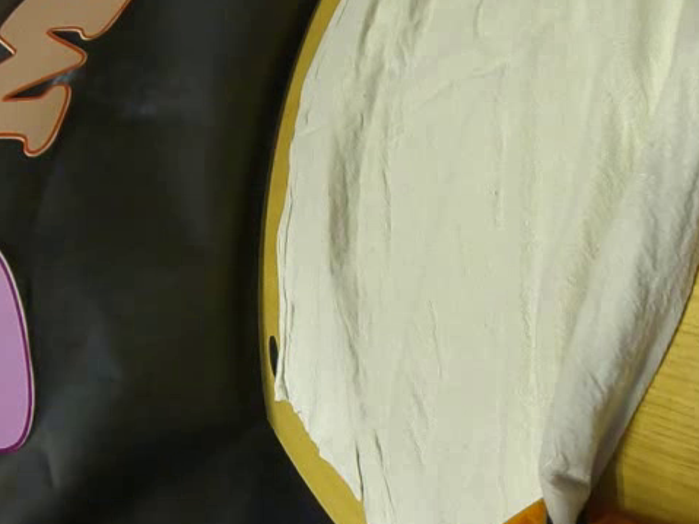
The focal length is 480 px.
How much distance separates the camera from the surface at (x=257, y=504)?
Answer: 63.2 cm
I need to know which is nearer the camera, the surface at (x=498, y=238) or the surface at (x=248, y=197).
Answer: The surface at (x=498, y=238)
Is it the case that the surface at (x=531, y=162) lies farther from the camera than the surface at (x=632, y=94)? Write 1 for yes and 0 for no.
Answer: 1
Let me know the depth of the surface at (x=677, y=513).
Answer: 8.9 cm
